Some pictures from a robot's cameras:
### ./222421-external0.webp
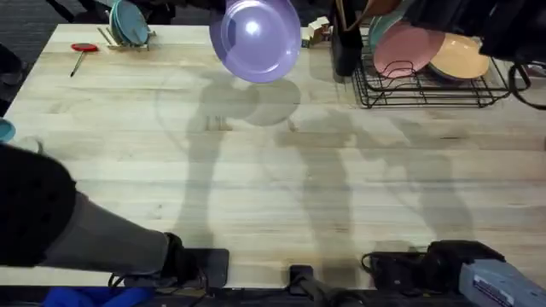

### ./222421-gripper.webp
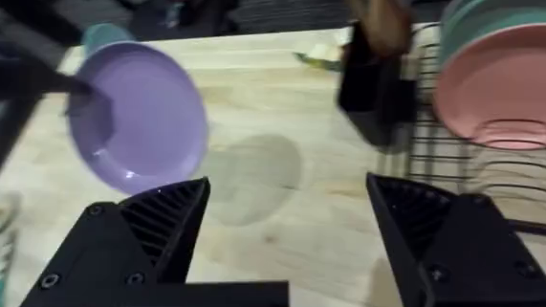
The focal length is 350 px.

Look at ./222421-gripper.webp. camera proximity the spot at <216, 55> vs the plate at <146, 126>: plate at <146, 126>
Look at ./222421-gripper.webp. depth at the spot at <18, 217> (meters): 0.800
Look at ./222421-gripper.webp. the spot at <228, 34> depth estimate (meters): 2.168
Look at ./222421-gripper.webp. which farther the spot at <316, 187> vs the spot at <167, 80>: spot at <316, 187>
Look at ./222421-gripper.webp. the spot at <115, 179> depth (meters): 0.420
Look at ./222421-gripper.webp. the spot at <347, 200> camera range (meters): 0.497
